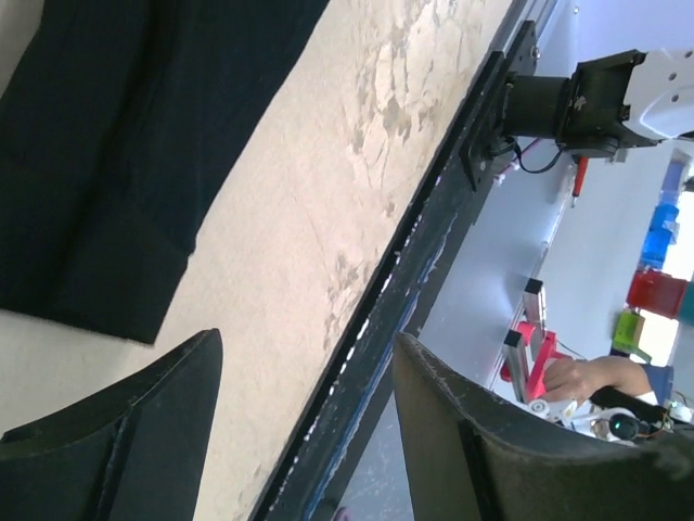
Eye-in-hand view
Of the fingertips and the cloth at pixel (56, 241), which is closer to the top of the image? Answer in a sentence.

The cloth at pixel (56, 241) is closer to the top edge than the fingertips.

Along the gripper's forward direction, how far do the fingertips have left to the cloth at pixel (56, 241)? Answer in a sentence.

The gripper's remaining advance to be level with the cloth at pixel (56, 241) is 2.3 centimeters.

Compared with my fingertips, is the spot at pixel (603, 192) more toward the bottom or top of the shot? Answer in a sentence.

The spot at pixel (603, 192) is nearer the top of the shot than the fingertips.

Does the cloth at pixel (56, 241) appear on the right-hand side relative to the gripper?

no

